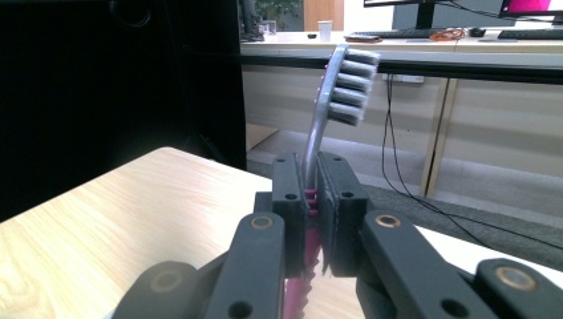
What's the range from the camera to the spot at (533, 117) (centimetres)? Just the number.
108.1
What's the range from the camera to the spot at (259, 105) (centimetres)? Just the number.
185.1
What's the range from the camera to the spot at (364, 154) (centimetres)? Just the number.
161.2
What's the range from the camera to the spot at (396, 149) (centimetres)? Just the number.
146.1
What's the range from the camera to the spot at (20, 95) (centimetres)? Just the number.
105.8
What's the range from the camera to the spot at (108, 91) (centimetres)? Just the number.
130.6
